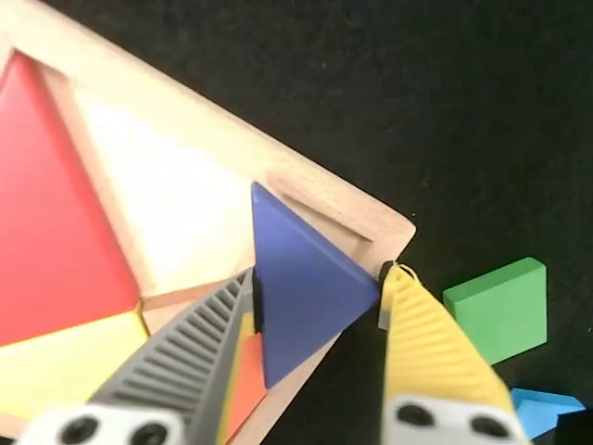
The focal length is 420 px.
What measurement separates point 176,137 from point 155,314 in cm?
5.3

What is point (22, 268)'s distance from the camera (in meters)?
0.111

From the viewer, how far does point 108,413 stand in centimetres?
7.2

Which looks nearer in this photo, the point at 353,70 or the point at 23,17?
the point at 23,17

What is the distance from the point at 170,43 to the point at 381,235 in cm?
7.9

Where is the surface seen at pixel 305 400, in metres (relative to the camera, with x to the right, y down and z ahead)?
(0.007, 0.068, 0.156)

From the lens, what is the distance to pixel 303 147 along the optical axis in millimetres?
121

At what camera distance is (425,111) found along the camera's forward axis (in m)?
0.125

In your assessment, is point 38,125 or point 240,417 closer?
point 38,125

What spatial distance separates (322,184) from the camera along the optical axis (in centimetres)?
12.1

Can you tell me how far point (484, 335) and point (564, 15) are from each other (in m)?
0.104

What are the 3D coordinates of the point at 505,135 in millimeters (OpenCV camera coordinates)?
(69, -25, 133)

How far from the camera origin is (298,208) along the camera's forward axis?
12.5 cm

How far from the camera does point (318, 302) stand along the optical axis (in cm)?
12.1

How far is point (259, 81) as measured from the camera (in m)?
0.112

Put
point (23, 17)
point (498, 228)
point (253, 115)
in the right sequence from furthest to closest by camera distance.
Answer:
point (498, 228) → point (253, 115) → point (23, 17)

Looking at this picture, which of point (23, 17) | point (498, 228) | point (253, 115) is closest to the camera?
point (23, 17)

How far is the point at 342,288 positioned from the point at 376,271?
1.9 centimetres

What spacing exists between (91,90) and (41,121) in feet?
0.045

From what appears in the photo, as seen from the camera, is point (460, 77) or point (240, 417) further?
point (240, 417)

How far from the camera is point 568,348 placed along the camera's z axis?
17.4 cm

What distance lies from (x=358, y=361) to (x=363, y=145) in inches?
3.14

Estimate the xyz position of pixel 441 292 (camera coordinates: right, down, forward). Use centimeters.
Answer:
(5.5, 2.7, 15.0)
